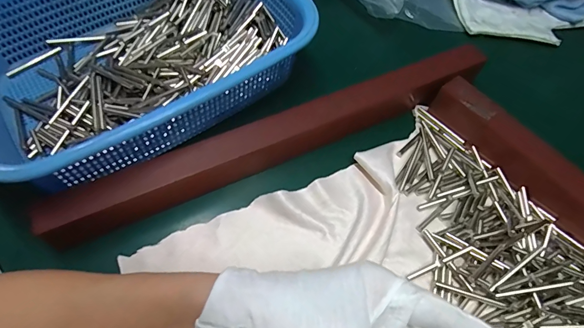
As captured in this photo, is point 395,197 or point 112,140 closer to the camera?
point 112,140

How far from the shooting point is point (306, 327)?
16.0 cm

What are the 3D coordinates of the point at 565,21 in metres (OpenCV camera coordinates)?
(0.316, -0.165, 0.416)

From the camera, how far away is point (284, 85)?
36.4 centimetres

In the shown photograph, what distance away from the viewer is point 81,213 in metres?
0.24

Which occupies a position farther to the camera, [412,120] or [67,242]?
[412,120]

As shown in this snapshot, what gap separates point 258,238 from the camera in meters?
0.28

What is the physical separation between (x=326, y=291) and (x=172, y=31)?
0.30 metres

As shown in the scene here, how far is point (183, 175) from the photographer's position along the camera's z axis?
0.876ft

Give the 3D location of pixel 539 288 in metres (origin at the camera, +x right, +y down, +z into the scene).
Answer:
(0.176, 0.089, 0.256)

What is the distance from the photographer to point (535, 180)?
0.30 m

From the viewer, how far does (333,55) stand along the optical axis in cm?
41.0

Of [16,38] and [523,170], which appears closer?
[523,170]

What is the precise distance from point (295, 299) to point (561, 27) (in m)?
0.45

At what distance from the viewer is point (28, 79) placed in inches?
13.49

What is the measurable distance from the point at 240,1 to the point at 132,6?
0.392 feet

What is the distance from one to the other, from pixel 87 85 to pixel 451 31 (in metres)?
0.39

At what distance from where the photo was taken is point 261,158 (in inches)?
11.58

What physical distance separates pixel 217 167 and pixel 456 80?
224 mm

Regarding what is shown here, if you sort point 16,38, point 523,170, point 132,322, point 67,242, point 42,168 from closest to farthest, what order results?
point 132,322 → point 42,168 → point 67,242 → point 523,170 → point 16,38

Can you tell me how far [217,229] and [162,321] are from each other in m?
0.10

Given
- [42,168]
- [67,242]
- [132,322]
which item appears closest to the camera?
[132,322]

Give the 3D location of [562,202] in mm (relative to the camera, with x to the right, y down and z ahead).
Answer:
(220, 31, 293)
